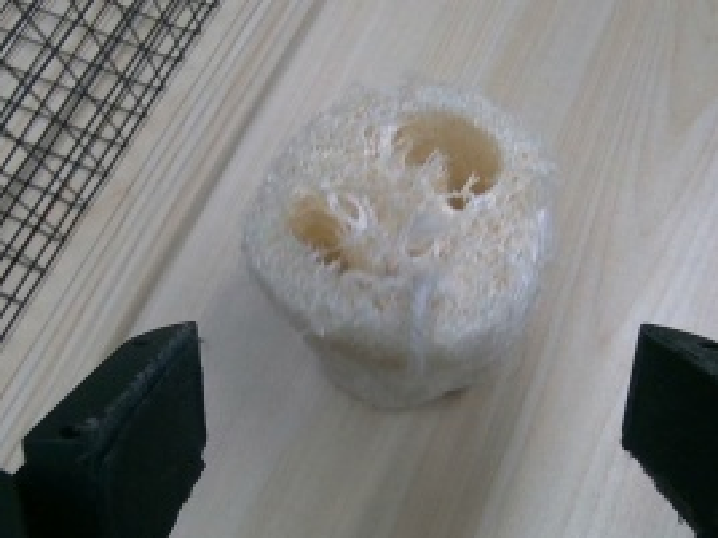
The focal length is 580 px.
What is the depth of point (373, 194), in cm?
11.3
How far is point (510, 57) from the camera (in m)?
0.21
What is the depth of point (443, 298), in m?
0.10
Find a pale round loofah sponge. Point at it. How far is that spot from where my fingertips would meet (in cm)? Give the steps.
Where the fingertips would meet: at (414, 360), depth ≈ 11.4 cm
Pale round loofah sponge: at (397, 239), depth ≈ 10.7 cm
Ahead = object depth − fingertip depth = 10.7 − 11.4 = -0.7 cm
Right of the fingertips ≈ -0.4 cm
Down from the fingertips ≈ -2.2 cm
Straight-line distance = √(ahead² + right² + down²) = √((-0.7)² + (-0.4)² + (-2.2)²) = 2.3 cm
